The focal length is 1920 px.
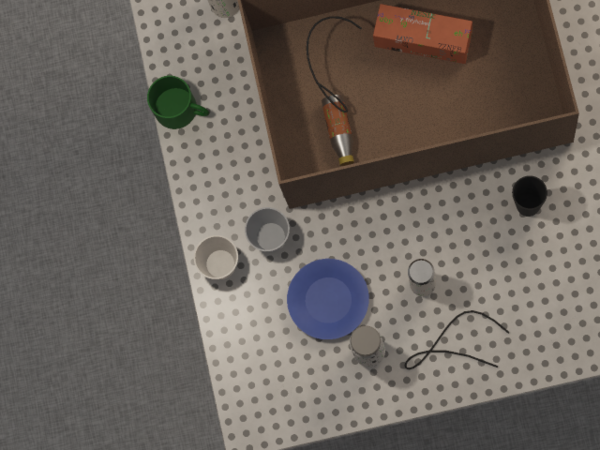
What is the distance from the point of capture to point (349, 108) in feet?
13.114

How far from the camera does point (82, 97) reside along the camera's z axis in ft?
15.669

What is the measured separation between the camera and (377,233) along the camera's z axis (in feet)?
12.920

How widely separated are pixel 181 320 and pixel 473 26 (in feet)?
3.629

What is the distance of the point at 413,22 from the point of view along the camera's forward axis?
3.945 meters

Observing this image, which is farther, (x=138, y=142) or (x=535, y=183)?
(x=138, y=142)

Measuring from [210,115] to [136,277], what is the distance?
30.06 inches

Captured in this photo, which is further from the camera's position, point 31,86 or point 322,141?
point 31,86

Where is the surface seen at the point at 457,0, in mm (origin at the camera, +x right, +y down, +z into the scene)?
(331, -471, 4026)

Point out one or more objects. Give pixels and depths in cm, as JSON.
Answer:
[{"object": "cup", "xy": [267, 230], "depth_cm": 395.6}]

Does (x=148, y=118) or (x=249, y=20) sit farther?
(x=148, y=118)

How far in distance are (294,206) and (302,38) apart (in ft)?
1.192

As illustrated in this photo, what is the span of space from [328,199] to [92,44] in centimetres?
110.0

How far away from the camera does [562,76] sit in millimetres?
3823

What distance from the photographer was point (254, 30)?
405.2 cm

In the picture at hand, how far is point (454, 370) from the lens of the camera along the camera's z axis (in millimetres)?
3864

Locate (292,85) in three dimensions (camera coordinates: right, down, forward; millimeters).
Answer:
(-15, -291, 4018)

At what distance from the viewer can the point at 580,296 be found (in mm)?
3873
